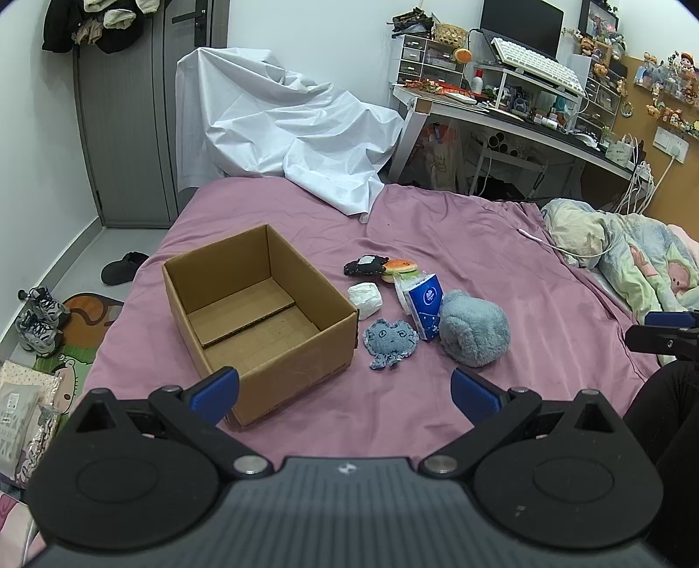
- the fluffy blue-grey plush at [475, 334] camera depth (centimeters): 34
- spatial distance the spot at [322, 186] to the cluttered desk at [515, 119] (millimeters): 597
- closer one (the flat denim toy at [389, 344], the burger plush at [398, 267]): flat denim toy
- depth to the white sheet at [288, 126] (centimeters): 82
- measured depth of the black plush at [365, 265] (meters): 0.47
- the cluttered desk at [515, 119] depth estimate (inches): 29
